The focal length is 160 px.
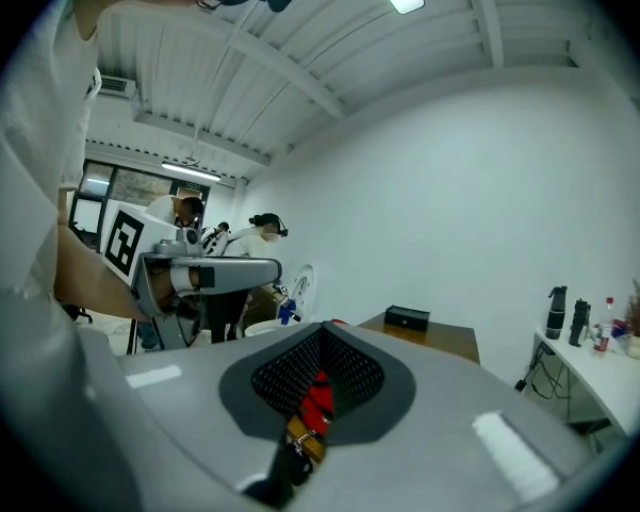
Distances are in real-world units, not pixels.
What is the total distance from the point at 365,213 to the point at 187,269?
4.180 ft

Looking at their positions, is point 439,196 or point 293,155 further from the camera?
point 293,155

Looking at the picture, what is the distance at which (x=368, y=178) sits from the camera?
1243 mm

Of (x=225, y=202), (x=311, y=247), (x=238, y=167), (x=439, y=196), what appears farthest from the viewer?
(x=225, y=202)

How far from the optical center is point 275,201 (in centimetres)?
250.3

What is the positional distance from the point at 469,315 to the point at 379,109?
6.218 ft

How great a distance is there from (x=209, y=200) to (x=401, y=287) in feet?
17.215

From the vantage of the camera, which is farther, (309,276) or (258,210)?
(258,210)

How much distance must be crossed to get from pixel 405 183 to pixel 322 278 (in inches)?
41.96

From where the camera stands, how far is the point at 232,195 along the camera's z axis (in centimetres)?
442.4

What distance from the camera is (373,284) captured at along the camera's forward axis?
1.134m

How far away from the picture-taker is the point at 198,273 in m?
0.129

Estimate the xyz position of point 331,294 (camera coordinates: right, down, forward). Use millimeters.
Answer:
(102, 339, 1400)

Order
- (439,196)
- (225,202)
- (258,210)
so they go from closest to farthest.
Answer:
(439,196)
(258,210)
(225,202)

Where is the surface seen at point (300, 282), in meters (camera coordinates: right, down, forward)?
(-0.197, 0.274, 1.636)

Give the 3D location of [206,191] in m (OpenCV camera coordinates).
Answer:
(-3.394, -1.889, 4.005)

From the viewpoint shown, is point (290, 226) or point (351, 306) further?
point (290, 226)

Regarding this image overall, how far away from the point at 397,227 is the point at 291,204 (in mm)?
1511

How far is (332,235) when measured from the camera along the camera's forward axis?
1.485m

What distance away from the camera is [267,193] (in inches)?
110.44

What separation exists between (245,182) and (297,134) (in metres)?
2.630

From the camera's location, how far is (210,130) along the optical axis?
6.870 ft

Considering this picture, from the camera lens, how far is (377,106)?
1209 millimetres
